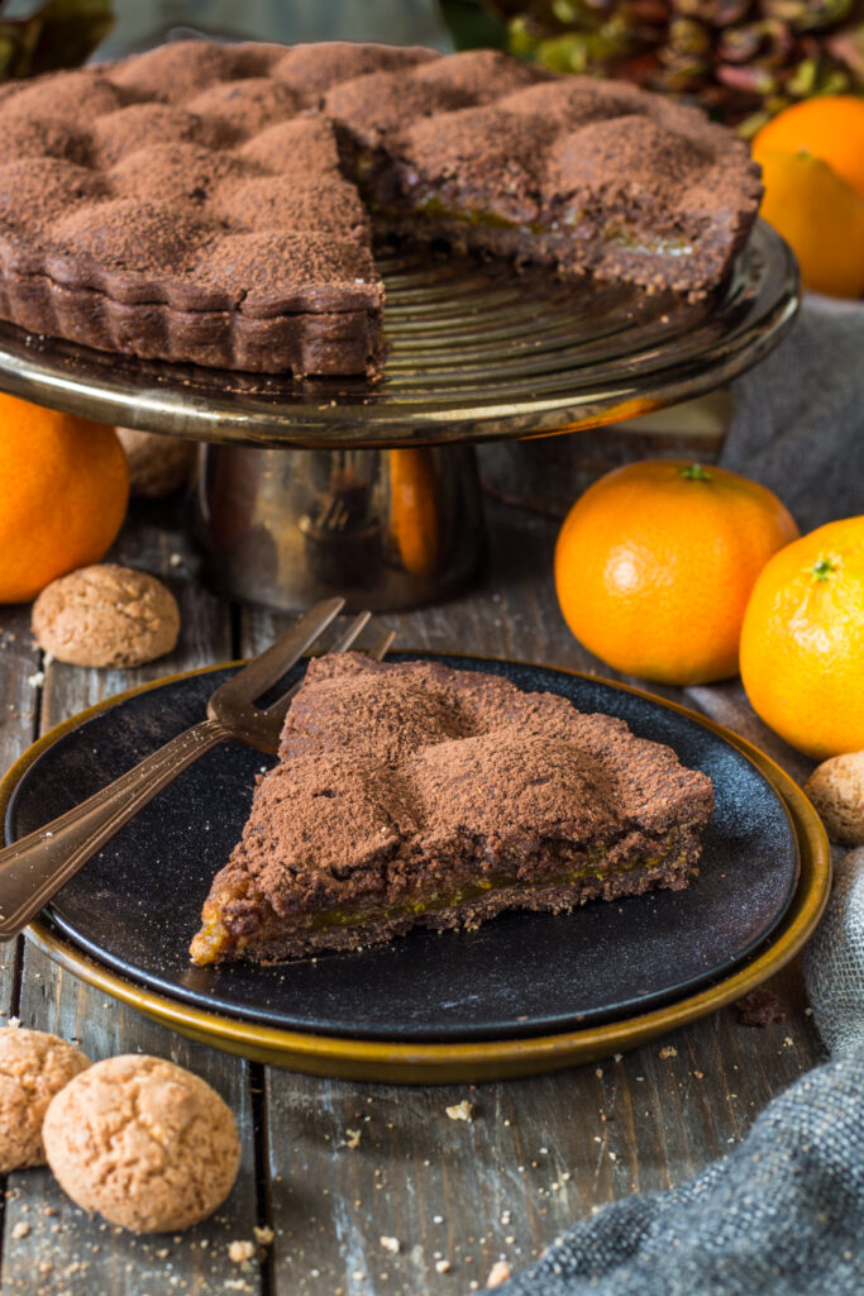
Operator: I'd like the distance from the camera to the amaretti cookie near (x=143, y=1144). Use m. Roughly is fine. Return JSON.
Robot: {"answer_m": 0.41}
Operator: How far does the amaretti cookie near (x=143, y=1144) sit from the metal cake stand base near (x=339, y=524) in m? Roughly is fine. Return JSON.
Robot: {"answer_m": 0.24}
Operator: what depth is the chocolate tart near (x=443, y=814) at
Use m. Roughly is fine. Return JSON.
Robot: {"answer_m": 0.46}
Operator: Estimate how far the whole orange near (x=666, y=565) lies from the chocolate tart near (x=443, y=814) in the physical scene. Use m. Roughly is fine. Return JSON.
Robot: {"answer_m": 0.14}
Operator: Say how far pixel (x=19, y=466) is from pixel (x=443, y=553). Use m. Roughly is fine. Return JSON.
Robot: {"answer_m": 0.13}
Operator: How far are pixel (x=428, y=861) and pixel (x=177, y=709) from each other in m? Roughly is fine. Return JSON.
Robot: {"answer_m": 0.10}
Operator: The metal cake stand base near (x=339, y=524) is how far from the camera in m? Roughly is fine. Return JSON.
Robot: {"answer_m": 0.61}
